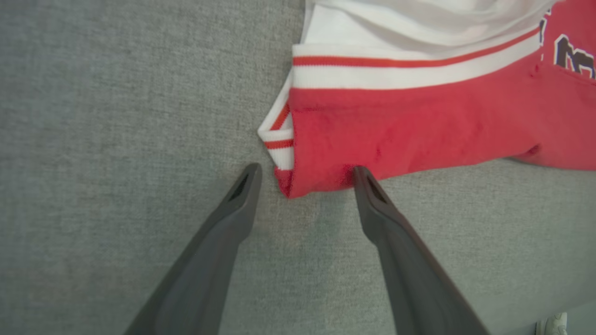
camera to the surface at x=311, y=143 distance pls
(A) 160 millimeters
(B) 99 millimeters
B
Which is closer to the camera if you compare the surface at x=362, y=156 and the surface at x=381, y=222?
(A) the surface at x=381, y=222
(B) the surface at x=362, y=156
A
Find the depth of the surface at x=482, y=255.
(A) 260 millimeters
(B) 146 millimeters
B
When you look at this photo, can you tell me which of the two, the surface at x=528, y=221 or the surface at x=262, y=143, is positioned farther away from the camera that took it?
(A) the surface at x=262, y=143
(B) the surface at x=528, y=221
B
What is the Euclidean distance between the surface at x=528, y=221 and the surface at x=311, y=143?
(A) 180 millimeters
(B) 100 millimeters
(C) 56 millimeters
A
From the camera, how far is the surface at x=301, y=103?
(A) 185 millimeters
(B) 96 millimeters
B
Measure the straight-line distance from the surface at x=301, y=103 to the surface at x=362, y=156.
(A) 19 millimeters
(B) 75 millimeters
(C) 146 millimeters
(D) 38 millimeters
D
